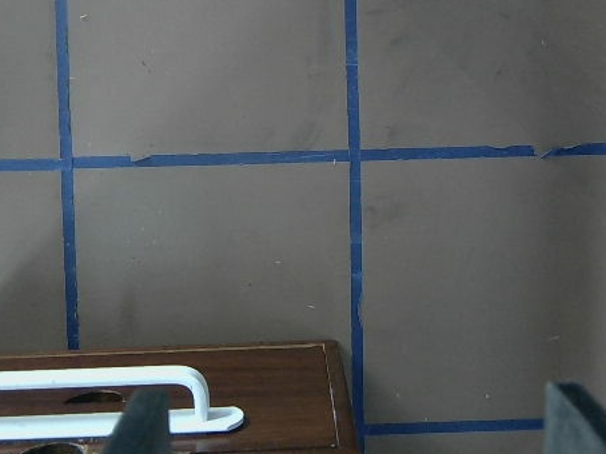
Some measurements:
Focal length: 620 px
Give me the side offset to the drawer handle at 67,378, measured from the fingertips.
The lateral move that lines the hand up with the drawer handle at 67,378 is 15.6 centimetres left.
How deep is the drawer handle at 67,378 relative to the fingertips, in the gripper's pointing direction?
Projected onto the approach axis, the distance from the fingertips to the drawer handle at 67,378 comes to 19.8 centimetres.
